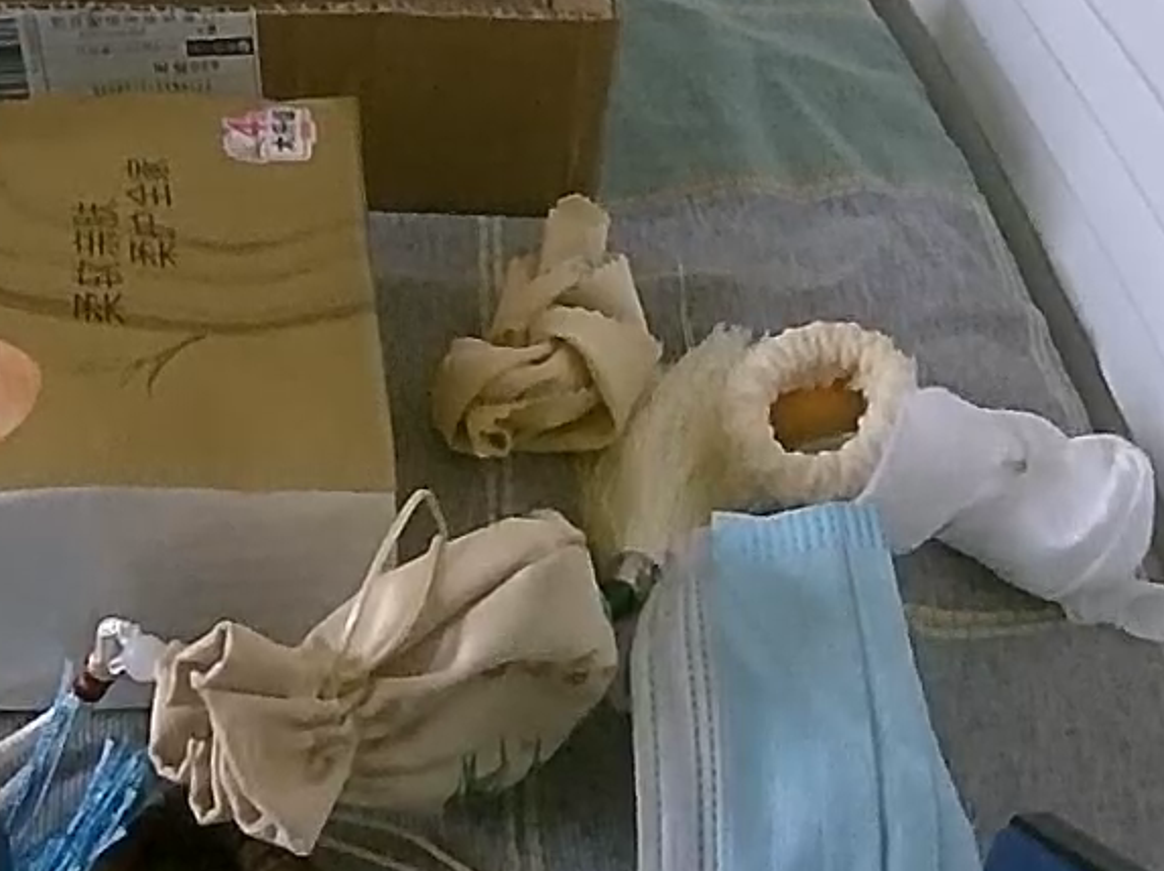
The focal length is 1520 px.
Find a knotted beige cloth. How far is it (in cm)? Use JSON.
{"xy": [547, 352], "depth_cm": 32.9}
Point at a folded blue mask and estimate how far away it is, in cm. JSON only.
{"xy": [791, 752], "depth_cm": 25.3}
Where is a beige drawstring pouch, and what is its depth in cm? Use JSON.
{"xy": [415, 681], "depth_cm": 23.4}
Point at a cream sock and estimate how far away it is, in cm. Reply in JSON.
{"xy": [821, 403], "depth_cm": 33.6}
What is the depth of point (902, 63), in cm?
50.1
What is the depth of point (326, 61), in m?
0.370
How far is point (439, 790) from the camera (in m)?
0.253
